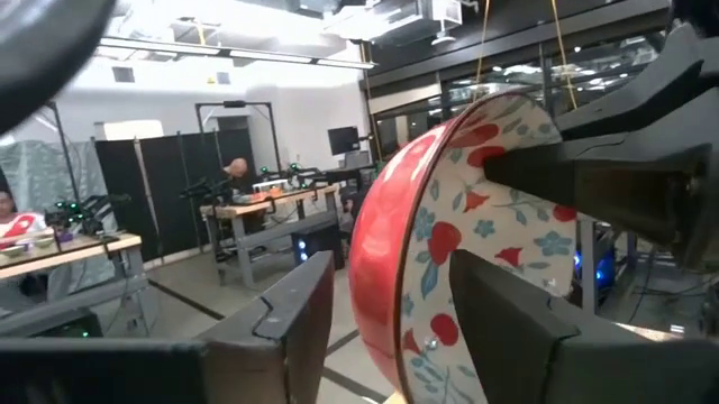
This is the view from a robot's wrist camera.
Q: Tell me which of the surface at (120,330) and the surface at (460,226) is more distant from the lens.
A: The surface at (120,330)
Q: Relative to the camera, is the surface at (214,318) farther off than the surface at (280,225)? (yes/no)
A: No
Q: What's the distance to the surface at (291,195) from the camera position? In feet, please. Don't use digits.
A: Twelve feet
Q: Estimate the distance from the camera to the surface at (214,207). In feet, please. Don't use digits.
A: Eleven feet
